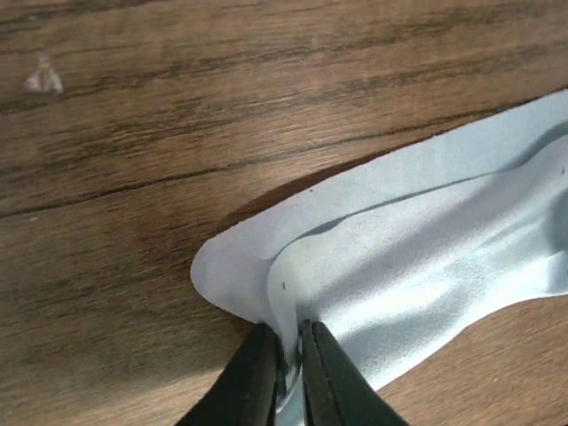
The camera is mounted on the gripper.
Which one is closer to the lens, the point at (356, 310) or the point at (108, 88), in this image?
The point at (108, 88).

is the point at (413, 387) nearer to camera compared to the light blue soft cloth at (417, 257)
No.

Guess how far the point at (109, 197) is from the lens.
Roughly 69 millimetres.

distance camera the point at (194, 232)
Roughly 78 millimetres.

